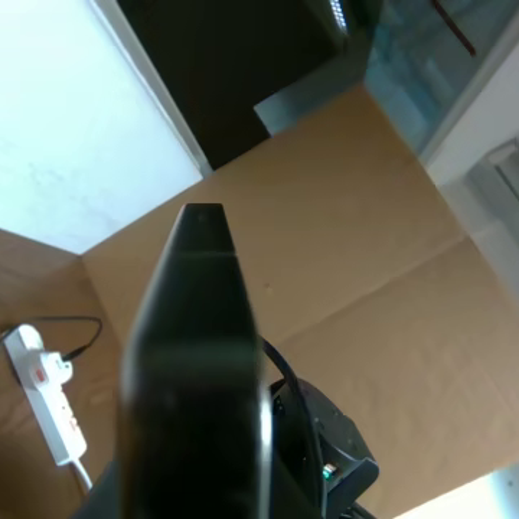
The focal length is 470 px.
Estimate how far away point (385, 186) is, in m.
1.02
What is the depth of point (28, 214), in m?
0.85
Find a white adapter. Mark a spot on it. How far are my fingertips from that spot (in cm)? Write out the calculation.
Where the fingertips would meet: at (203, 426), depth ~ 9.5 cm
White adapter: at (42, 368), depth ~ 64.9 cm
Ahead = object depth - fingertip depth = 64.9 - 9.5 = 55.4 cm
Right of the fingertips ~ -22.9 cm
Down from the fingertips ~ 11.6 cm
Distance = sqrt(ahead**2 + right**2 + down**2) = sqrt(55.4**2 + (-22.9)**2 + 11.6**2) = 61.1 cm
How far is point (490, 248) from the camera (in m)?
3.49
